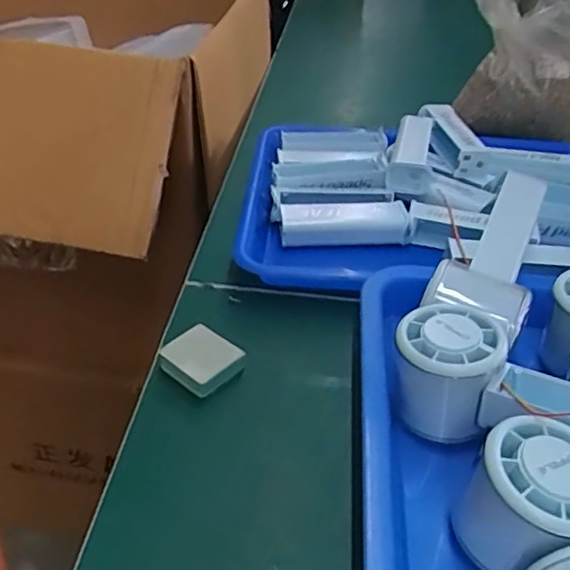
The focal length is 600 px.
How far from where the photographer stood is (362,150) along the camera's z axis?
0.58 m

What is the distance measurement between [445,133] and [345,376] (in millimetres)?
298

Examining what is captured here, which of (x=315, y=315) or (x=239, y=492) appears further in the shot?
(x=315, y=315)

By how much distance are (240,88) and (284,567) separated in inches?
25.00

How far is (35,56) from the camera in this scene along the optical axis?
56.1cm

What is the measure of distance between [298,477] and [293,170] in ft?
0.97

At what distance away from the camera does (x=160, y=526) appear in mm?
303

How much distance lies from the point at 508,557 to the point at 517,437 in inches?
2.04

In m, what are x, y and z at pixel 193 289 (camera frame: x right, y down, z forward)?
(-0.068, 0.004, 0.448)

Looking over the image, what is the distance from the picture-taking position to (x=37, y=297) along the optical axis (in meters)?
0.70

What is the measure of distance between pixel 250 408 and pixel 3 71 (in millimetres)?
407

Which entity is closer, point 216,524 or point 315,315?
point 216,524

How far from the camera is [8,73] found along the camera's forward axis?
21.84 inches

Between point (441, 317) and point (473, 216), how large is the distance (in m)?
0.19

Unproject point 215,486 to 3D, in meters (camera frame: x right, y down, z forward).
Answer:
(-0.037, 0.108, 0.322)

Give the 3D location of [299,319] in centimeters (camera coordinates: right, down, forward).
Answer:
(1.1, 2.5, 42.9)

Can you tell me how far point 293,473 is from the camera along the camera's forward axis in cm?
32.9

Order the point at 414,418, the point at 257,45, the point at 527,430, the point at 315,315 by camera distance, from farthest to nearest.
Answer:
the point at 257,45 → the point at 315,315 → the point at 414,418 → the point at 527,430

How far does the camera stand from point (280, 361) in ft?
1.29

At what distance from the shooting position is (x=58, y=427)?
86.9 centimetres

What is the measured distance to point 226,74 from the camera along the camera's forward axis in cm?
77.8

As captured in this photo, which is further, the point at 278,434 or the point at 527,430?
the point at 278,434

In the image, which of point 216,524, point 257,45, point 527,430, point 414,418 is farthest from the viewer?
point 257,45
